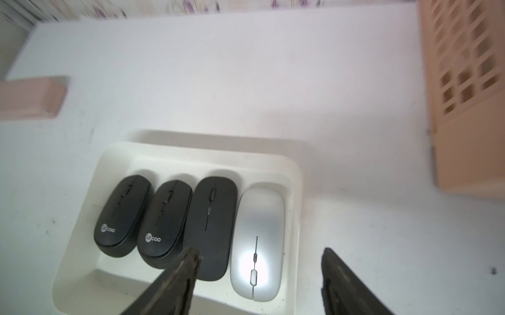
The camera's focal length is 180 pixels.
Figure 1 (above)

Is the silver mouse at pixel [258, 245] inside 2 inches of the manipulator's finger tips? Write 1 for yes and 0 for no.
0
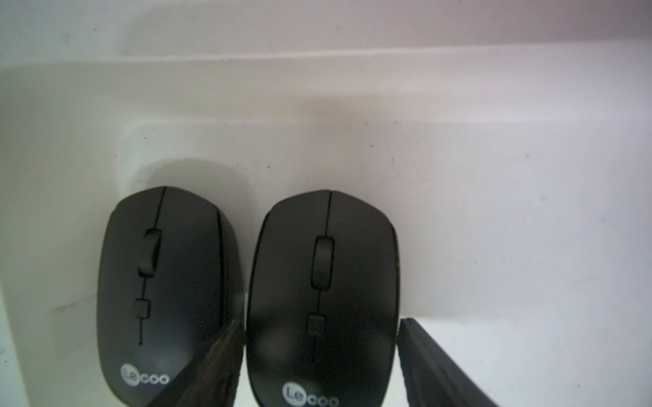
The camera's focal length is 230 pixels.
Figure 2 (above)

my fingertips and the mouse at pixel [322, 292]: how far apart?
0.9 inches
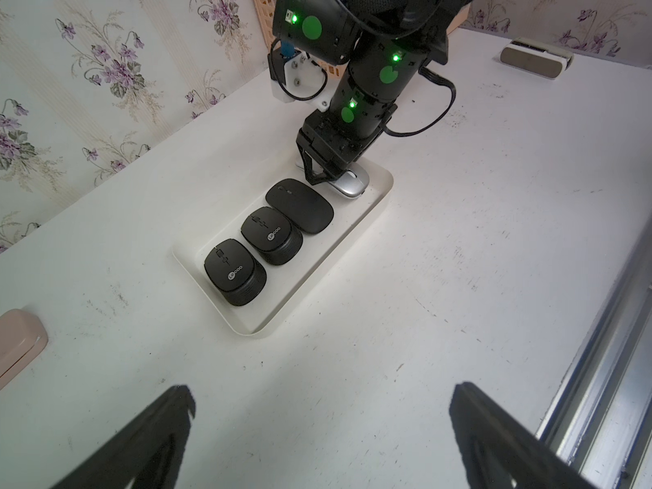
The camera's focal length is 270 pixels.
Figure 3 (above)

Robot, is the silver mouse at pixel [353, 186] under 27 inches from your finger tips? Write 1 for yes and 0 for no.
1
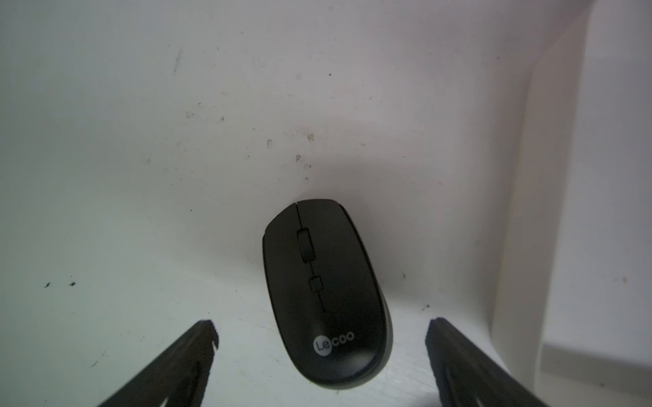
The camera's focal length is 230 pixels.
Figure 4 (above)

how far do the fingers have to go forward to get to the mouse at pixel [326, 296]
0.9 inches
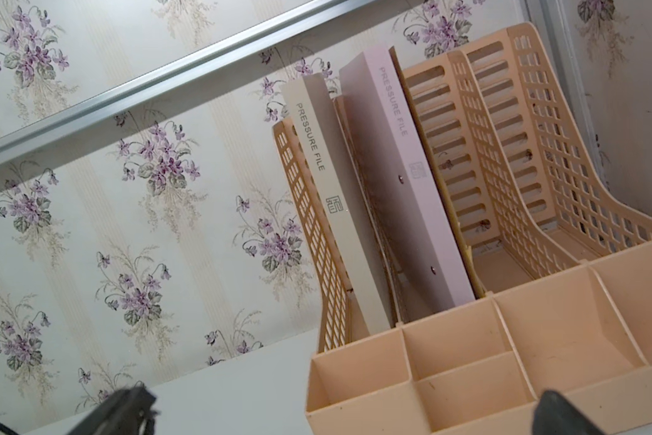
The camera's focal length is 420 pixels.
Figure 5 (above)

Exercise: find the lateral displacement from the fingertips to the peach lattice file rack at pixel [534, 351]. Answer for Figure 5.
6.8 inches right
